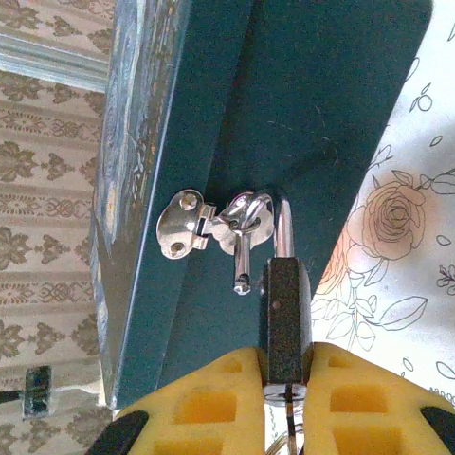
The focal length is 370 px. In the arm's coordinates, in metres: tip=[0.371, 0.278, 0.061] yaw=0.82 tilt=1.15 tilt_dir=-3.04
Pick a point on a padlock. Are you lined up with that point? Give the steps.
Padlock: at (286, 318)
Where the gripper would land if lowered straight down: (406, 352)
Error right in the picture ~ 0.006 m (measured in the arm's xy plane; from this camera angle, the point appears left of the landing spot)
Error up in the picture ~ 0.013 m
Picture right, in the arm's axes = (cos(yaw), sin(yaw)) = (cos(0.82), sin(0.82)) = (0.682, 0.731)
Picture up, in the arm's axes = (-sin(yaw), cos(yaw)) = (-0.731, 0.682)
Move = error right * picture right + error up * picture up = 0.006 * (0.682, 0.731) + 0.013 * (-0.731, 0.682) = (-0.005, 0.013) m
Goal = tip + move = (0.371, 0.278) + (-0.005, 0.013) = (0.366, 0.291) m
Distance to move = sqrt((-0.005)**2 + 0.013**2) = 0.014 m
Lined up (within 0.02 m)? 0.014 < 0.02, so yes
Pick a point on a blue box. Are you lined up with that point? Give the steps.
Blue box: at (337, 91)
Where the gripper would land if lowered straight down: (406, 352)
Error right in the picture ~ 0.008 m (measured in the arm's xy plane; from this camera angle, the point appears left of the landing spot)
Error up in the picture ~ 0.078 m
Picture right, in the arm's axes = (cos(yaw), sin(yaw)) = (cos(0.82), sin(0.82)) = (0.682, 0.731)
Picture up, in the arm's axes = (-sin(yaw), cos(yaw)) = (-0.731, 0.682)
Move = error right * picture right + error up * picture up = 0.008 * (0.682, 0.731) + 0.078 * (-0.731, 0.682) = (-0.052, 0.059) m
Goal = tip + move = (0.371, 0.278) + (-0.052, 0.059) = (0.319, 0.337) m
Distance to move = sqrt((-0.052)**2 + 0.059**2) = 0.079 m
Lined up (within 0.02 m)? 0.079 >= 0.02, so no
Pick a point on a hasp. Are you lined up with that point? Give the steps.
Hasp: at (195, 226)
Where the gripper would land if lowered straight down: (406, 352)
Error right in the picture ~ -0.017 m
Error up in the picture ~ 0.039 m
Picture right, in the arm's axes = (cos(yaw), sin(yaw)) = (cos(0.82), sin(0.82)) = (0.682, 0.731)
Picture up, in the arm's axes = (-sin(yaw), cos(yaw)) = (-0.731, 0.682)
Move = error right * picture right + error up * picture up = -0.017 * (0.682, 0.731) + 0.039 * (-0.731, 0.682) = (-0.040, 0.014) m
Goal = tip + move = (0.371, 0.278) + (-0.040, 0.014) = (0.331, 0.292) m
Distance to move = sqrt((-0.040)**2 + 0.014**2) = 0.042 m
Lined up (within 0.02 m)? 0.042 >= 0.02, so no
